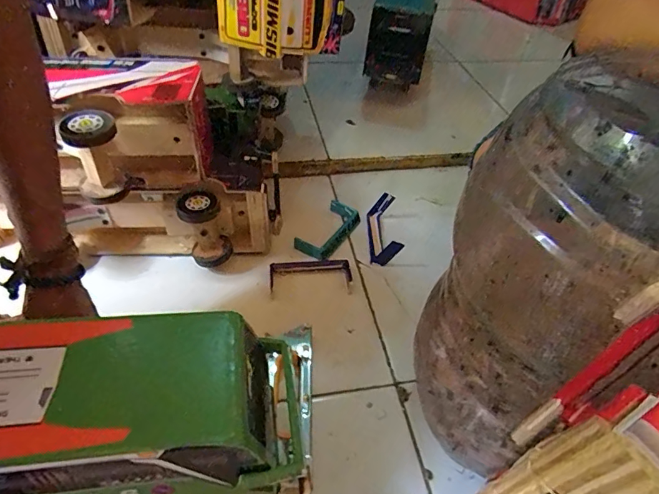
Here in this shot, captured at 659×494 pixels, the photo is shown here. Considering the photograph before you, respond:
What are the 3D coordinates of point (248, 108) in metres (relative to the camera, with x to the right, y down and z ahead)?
(-0.119, -0.205, 0.667)

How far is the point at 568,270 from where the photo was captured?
0.773ft

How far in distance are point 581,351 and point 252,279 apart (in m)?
0.42

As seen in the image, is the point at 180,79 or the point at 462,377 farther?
the point at 180,79

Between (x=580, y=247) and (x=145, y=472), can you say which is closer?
(x=580, y=247)

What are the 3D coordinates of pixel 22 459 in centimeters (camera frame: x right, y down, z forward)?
(-17.9, 12.4, 26.3)

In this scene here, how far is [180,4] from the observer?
2.034 feet

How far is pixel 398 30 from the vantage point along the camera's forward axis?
0.81m

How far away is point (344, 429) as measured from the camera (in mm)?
463

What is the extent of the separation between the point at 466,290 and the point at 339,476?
23.3 centimetres

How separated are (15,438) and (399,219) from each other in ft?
1.78

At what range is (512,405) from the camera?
0.32 meters

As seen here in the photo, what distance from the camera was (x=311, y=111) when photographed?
2.836 feet

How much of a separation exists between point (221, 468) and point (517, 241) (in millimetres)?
242

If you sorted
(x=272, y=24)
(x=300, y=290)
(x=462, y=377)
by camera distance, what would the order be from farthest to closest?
(x=300, y=290) → (x=272, y=24) → (x=462, y=377)

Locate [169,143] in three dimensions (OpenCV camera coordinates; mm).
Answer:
(-183, -118, 518)

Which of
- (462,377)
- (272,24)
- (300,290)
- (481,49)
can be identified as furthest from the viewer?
(481,49)

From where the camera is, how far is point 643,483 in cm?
11.9

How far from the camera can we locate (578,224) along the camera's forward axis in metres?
0.23

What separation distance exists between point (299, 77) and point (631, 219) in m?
0.59

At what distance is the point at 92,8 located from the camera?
20.39 inches

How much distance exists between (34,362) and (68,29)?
0.51 m

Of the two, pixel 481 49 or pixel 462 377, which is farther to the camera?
pixel 481 49
